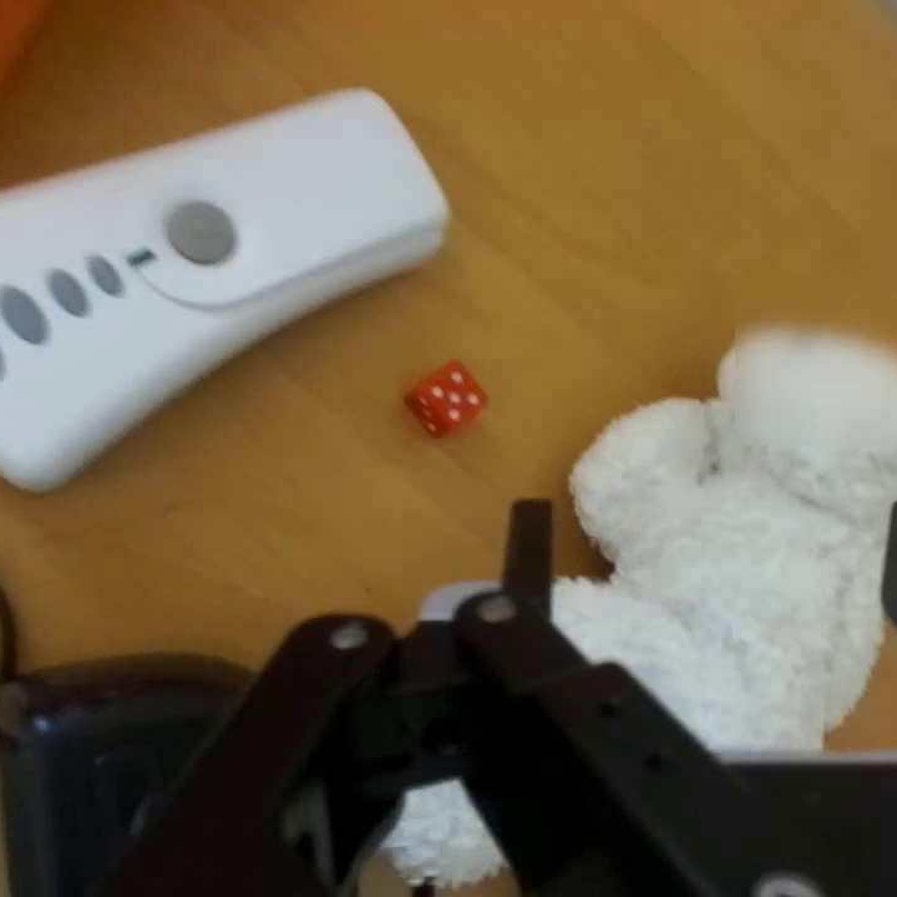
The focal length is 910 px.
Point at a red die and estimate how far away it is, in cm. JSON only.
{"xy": [445, 399], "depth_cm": 25.2}
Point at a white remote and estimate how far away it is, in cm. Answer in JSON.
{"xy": [156, 274], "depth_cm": 20.2}
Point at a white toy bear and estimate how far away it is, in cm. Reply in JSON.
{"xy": [766, 574], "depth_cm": 24.1}
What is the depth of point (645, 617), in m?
0.234
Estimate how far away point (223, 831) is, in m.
0.083
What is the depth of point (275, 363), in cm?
24.4
